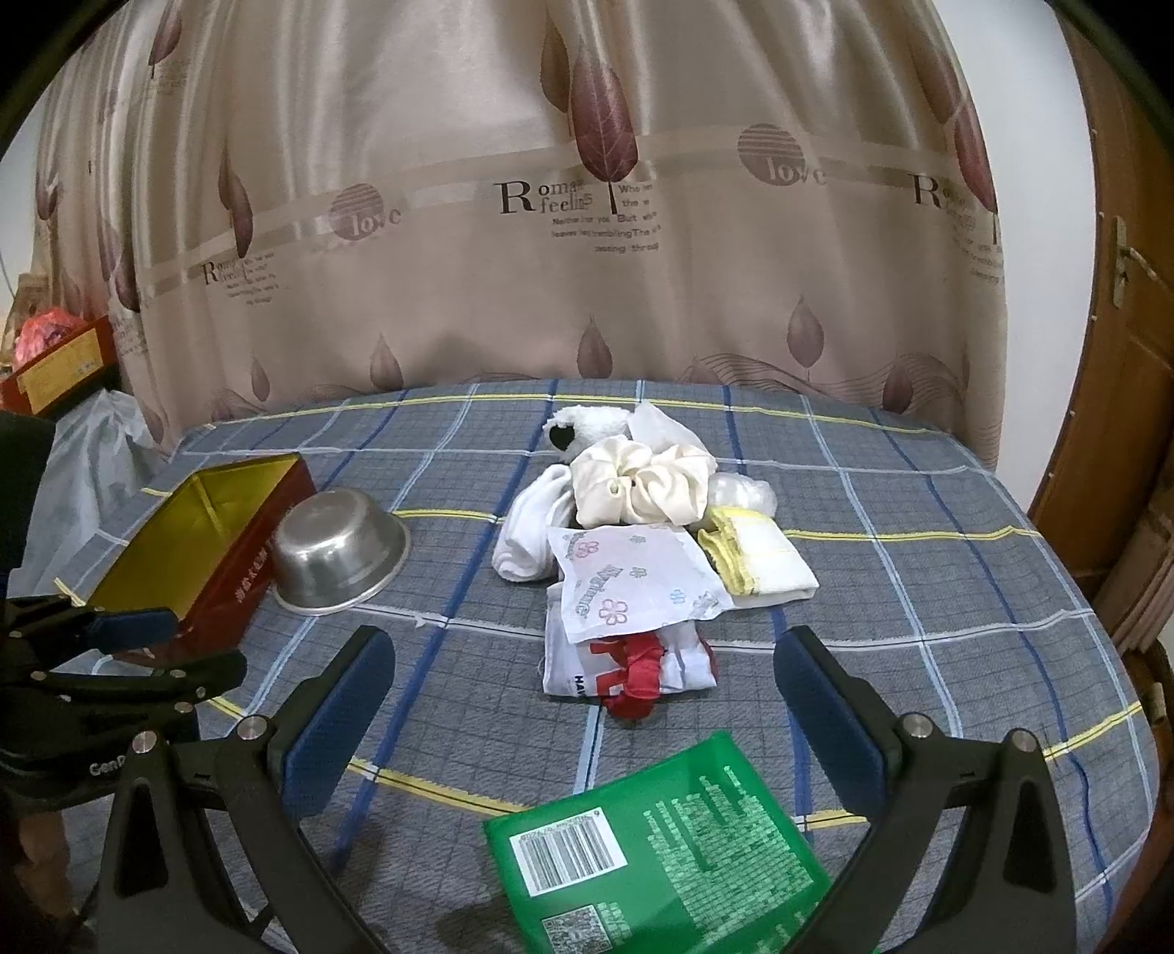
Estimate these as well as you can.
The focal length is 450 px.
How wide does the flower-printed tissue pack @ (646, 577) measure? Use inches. Best guess: 3 in.
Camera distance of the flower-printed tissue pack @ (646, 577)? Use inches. Close to 9 in.
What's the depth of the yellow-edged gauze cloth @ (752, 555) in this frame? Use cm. Close to 27 cm.
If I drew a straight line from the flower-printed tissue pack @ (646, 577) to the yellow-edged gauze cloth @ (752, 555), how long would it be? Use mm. That's roughly 87 mm.
